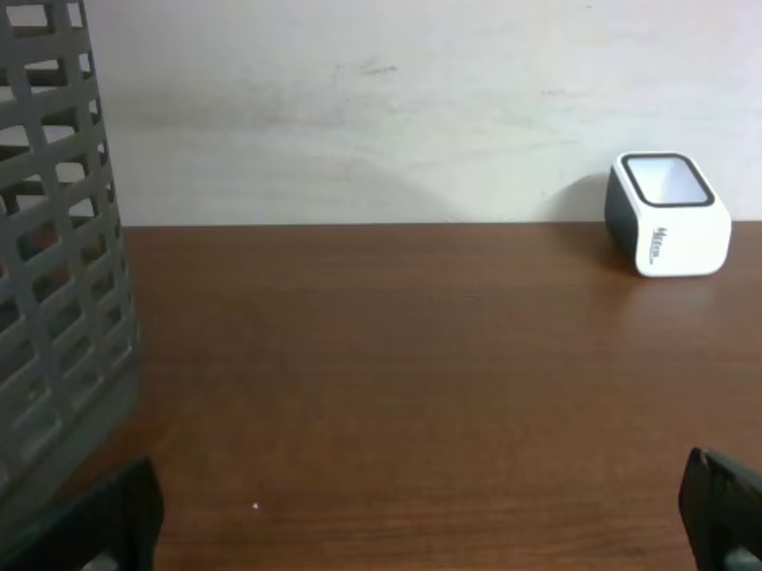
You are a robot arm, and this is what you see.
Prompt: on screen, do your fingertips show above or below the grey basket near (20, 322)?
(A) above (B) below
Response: B

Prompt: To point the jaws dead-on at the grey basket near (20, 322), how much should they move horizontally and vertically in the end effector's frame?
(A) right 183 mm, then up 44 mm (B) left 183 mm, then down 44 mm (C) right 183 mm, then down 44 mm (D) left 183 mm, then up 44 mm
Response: B

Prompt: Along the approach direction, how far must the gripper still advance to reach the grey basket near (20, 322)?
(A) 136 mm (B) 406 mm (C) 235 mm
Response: A

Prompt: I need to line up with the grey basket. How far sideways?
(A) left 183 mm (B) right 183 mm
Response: A

